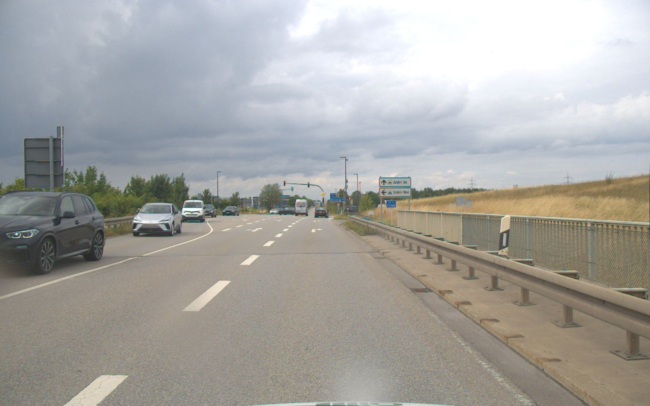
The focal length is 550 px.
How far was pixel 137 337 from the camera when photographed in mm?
6297

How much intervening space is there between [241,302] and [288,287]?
1614mm

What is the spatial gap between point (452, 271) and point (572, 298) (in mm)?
5960

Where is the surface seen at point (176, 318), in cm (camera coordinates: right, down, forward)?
(-206, 152, 731)

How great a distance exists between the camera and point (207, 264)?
46.7 feet

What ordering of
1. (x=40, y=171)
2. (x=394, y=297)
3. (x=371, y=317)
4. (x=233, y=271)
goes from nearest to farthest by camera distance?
1. (x=371, y=317)
2. (x=394, y=297)
3. (x=233, y=271)
4. (x=40, y=171)

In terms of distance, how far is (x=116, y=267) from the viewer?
13.5 m

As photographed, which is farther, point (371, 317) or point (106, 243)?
point (106, 243)

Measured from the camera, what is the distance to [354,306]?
835 cm

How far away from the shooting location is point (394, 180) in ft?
95.5

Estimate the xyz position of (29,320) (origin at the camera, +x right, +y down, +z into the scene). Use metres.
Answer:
(-3.92, 1.50, 7.13)

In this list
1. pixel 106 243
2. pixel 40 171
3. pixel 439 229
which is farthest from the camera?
pixel 40 171

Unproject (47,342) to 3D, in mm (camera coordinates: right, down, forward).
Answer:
(-3130, 1505, 6055)

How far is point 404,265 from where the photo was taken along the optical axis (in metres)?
13.4

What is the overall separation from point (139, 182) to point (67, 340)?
2608 inches

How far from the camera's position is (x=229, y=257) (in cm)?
1605

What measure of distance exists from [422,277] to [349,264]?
362 cm

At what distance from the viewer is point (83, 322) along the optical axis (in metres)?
7.12

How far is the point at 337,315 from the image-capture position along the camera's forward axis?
300 inches

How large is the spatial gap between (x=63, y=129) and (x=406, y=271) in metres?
26.6

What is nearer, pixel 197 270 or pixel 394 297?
pixel 394 297

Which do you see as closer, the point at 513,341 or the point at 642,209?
the point at 513,341

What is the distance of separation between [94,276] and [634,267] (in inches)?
400
